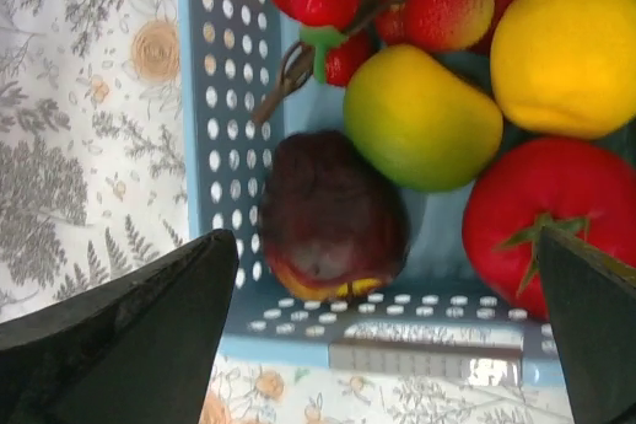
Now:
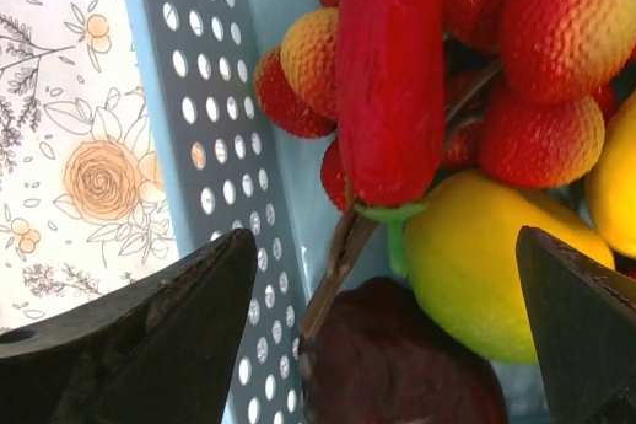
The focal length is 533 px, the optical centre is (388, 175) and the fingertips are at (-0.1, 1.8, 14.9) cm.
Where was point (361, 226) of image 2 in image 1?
[303, 56]
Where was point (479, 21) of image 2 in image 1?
out of view
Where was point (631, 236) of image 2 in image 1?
[508, 93]
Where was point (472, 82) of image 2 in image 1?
out of view
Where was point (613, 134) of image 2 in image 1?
[504, 13]
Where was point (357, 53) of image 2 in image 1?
out of view
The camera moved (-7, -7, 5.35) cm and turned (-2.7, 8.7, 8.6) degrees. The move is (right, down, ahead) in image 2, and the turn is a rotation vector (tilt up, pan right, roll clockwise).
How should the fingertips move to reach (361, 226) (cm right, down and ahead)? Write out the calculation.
In image 1: (303, 56)
Lens distortion: small
Without the rotation = (303, 56) rotated by (2.7, -8.7, -8.6) degrees = (196, 45)
Parallax in y = 45 − 226 = -181 px
Pixels from centre = 45 − 175 = -130 px
Depth = (focal length × move down − pixels from centre × move ahead) ÷ parallax = (533 × (-7) − (-130) × 5.35) ÷ (-181) = (-3731 − (-695.5)) ÷ (-181) = -3035.5 ÷ (-181) = 16.8 cm
Right of the camera = (x − centre x) × depth ÷ focal length = (361 − 388) × 16.8 ÷ 533 = -0.9 cm
Down from the camera = (y − centre y) × depth ÷ focal length = (226 − 175) × 16.8 ÷ 533 = 1.6 cm
Offset = (right, down, depth) − fingertips = (-0.9, 1.6, 16.8) − (-0.1, 1.8, 14.9) = (-0.8, -0.2, 1.9) cm
Is that point where the fingertips would close? maybe
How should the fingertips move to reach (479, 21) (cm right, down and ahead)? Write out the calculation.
In image 1: out of view, so can't triangulate
Depth ≈ 15.9 cm
Right of the camera = (x − centre x) × depth ÷ focal length = (479 − 388) × 15.9 ÷ 533 = 2.7 cm
Down from the camera = (y − centre y) × depth ÷ focal length = (21 − 175) × 15.9 ÷ 533 = -4.6 cm
Offset = (right, down, depth) − fingertips = (2.7, -4.6, 15.9) − (-0.1, 1.8, 14.9) = (2.8, -6.4, 1.0) cm
Is that point where the fingertips would close? no
